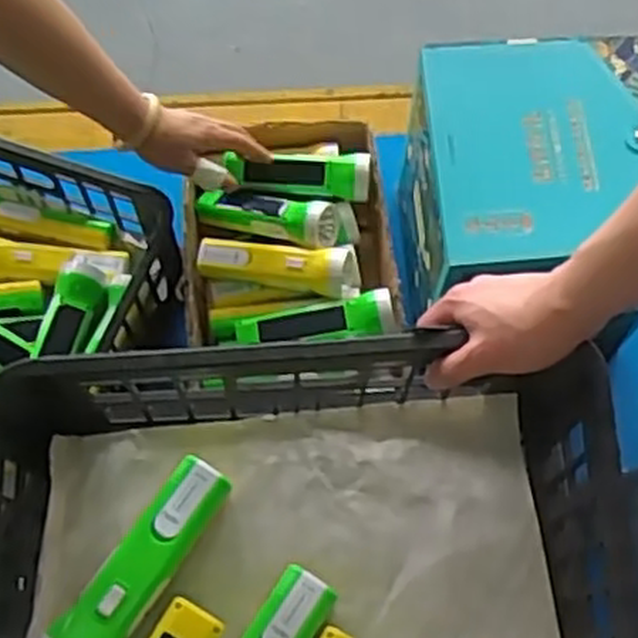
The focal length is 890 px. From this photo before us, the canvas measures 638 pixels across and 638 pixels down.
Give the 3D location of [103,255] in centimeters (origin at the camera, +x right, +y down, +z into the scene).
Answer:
(-23.7, -7.0, 98.3)

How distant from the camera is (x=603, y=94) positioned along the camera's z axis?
81.0cm

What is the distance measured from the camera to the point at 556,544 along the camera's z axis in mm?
634

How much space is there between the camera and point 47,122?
110.2 centimetres

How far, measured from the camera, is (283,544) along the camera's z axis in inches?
25.51

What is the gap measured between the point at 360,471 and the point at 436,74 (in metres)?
0.38

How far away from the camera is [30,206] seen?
3.290 ft

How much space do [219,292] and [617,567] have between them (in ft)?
1.90

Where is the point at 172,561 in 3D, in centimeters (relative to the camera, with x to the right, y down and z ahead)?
(-10.1, 16.8, 61.9)

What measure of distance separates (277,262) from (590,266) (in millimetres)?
495

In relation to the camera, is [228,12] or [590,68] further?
[228,12]

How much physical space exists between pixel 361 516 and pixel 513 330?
0.650 ft

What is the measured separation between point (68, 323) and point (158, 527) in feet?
1.22

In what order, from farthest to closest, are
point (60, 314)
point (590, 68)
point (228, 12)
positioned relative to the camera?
point (228, 12)
point (60, 314)
point (590, 68)

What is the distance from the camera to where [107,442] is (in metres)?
0.67

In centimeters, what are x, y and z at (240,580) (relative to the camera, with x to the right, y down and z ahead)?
(-5.6, 18.6, 63.4)

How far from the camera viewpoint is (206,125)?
0.89 metres

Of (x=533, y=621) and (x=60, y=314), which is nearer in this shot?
(x=533, y=621)

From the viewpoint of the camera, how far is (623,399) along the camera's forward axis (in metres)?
1.07

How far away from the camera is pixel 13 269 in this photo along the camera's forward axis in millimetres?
993

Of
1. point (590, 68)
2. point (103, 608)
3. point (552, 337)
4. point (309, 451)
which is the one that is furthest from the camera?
point (590, 68)

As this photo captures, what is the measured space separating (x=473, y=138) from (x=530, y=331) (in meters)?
0.30
